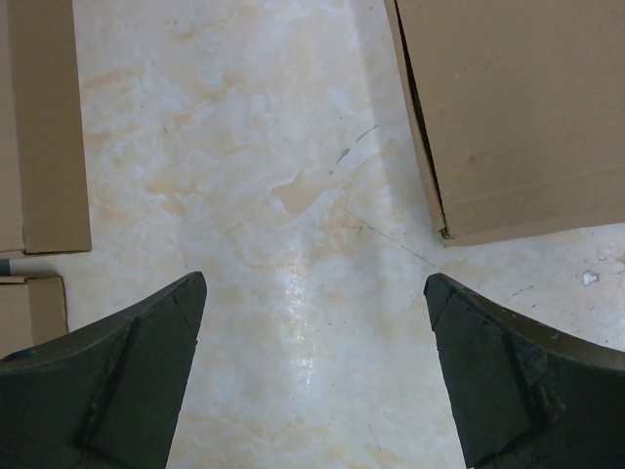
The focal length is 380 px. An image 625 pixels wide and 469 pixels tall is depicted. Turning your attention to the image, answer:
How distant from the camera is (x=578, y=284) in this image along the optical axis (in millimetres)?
233

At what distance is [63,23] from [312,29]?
0.243 metres

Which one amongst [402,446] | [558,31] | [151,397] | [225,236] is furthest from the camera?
[225,236]

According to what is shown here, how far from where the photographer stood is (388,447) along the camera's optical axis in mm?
271

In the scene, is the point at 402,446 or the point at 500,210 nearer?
the point at 500,210

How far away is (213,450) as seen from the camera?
31.6 centimetres

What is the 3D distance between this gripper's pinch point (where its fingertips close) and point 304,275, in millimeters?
141

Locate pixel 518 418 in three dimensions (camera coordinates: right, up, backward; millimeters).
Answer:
(44, -40, -83)

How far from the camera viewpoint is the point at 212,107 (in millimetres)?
313

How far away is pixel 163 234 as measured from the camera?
0.329 m

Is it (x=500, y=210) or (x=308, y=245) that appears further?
(x=308, y=245)

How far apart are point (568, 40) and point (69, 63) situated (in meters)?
0.396

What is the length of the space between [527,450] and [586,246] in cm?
19.7

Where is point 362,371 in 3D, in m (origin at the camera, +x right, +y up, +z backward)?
(0.033, -0.099, -0.276)

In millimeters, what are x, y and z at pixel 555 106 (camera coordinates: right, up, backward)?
(115, 62, -182)

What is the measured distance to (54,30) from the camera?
0.339 m

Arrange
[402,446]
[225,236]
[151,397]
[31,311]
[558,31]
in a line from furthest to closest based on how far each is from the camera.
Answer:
[31,311] → [225,236] → [402,446] → [558,31] → [151,397]

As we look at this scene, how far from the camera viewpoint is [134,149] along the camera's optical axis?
0.338 metres

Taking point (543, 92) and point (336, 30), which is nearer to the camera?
point (543, 92)

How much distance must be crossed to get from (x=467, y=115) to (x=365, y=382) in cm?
19.1

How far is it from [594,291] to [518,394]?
19.3 centimetres

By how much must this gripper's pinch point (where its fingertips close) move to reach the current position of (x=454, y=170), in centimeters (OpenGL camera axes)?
(7.1, 5.3, -5.1)

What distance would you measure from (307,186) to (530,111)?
15.4 centimetres

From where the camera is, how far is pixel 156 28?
0.329 meters

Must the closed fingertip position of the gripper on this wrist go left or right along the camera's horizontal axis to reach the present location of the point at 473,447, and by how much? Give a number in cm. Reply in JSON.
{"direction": "right", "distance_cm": 4.3}

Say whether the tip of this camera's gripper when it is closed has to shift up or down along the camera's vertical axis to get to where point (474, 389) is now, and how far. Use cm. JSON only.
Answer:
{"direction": "down", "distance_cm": 2.4}

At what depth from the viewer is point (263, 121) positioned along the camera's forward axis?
0.298 m
